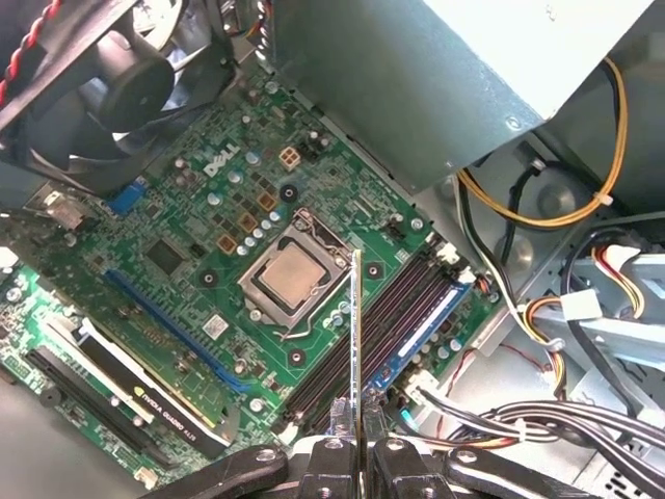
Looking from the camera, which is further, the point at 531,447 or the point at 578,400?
the point at 531,447

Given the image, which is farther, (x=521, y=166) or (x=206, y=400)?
(x=521, y=166)

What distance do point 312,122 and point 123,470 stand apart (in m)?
0.25

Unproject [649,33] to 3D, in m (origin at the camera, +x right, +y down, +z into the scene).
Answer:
(0.149, -0.103, 0.191)

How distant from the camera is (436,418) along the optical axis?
27.0cm

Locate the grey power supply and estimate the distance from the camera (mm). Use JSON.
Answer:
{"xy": [447, 84], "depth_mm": 163}

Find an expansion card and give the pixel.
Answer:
(136, 399)

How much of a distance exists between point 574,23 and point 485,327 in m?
0.20

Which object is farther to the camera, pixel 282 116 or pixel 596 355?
pixel 282 116

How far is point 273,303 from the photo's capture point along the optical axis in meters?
0.26

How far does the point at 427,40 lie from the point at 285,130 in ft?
0.45

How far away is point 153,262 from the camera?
25.9 centimetres

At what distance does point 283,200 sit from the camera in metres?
0.27

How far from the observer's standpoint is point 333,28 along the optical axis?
7.52 inches

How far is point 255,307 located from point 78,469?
133 millimetres

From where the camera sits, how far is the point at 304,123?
0.890ft

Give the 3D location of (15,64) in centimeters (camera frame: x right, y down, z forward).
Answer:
(-8.9, -5.3, 11.4)

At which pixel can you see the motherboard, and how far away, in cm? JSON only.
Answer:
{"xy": [198, 218], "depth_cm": 26.4}

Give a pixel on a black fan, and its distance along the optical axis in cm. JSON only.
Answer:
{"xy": [115, 84], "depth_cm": 15.0}

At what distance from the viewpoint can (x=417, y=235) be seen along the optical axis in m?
0.28

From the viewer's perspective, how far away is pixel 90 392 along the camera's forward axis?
0.802 feet

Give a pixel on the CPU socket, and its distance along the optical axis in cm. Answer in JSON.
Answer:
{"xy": [289, 279], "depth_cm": 26.3}
